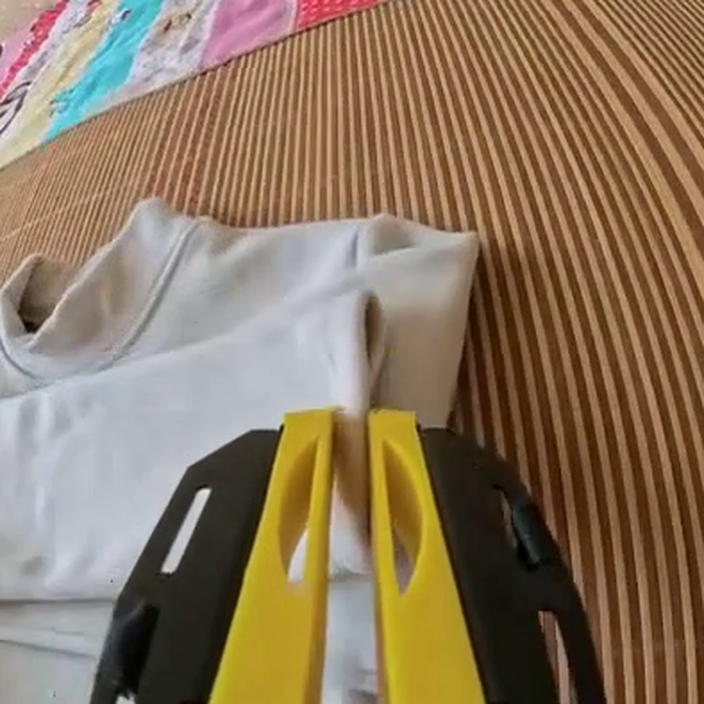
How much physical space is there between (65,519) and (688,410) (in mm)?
312

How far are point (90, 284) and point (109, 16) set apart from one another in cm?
75.3

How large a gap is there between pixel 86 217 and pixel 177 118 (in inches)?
4.84

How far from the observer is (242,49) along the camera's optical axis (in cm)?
46.7

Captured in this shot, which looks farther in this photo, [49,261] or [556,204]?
[49,261]

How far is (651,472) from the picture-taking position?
0.17 meters

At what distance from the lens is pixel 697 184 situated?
226 mm

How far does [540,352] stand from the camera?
0.21 metres

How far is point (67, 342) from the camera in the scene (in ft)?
0.94

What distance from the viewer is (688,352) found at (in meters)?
0.19

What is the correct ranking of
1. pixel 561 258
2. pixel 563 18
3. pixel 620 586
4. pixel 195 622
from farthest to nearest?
1. pixel 563 18
2. pixel 561 258
3. pixel 620 586
4. pixel 195 622

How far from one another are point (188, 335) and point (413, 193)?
15.1 cm

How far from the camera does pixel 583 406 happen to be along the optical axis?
194mm

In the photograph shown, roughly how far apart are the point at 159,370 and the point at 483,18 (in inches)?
14.35

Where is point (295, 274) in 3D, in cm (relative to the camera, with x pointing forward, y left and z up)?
(26.3, 3.0, 4.2)

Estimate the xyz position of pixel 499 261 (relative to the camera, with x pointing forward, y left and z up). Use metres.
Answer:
(0.240, -0.072, 0.046)

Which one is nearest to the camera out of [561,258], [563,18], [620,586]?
[620,586]

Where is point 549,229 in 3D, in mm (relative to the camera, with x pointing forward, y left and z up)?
(240, -99, 64)

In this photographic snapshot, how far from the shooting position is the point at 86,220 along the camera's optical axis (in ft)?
1.29

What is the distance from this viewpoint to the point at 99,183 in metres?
0.42

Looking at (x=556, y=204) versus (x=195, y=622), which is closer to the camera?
(x=195, y=622)

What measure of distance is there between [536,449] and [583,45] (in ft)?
0.99

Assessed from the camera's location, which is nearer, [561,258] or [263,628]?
[263,628]
